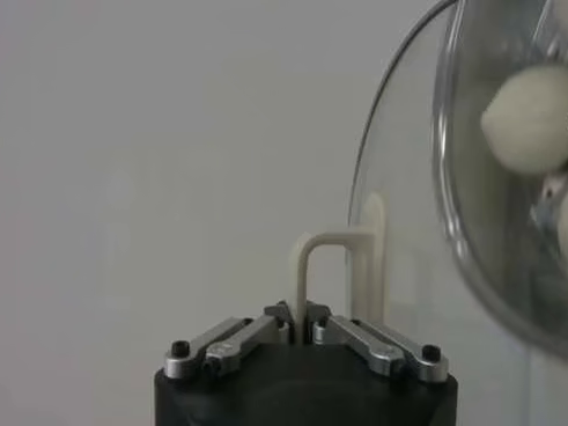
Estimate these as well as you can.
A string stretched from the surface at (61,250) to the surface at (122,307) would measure eleven centimetres.
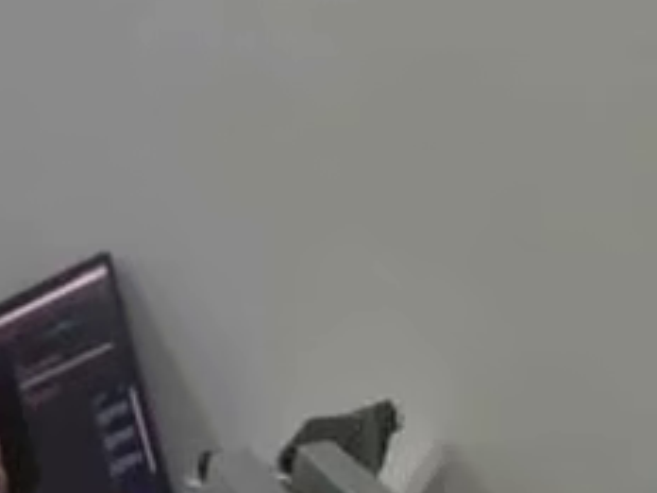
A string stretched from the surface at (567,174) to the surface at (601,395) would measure seventeen centimetres.
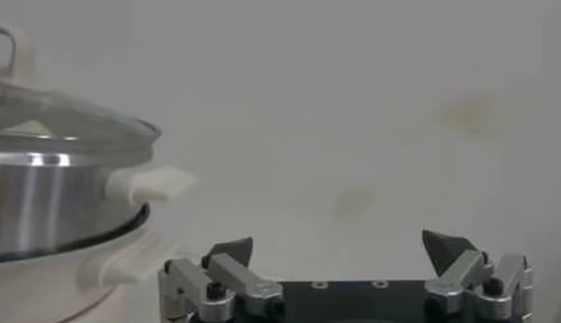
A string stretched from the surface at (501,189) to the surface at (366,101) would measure twenty-six centimetres.
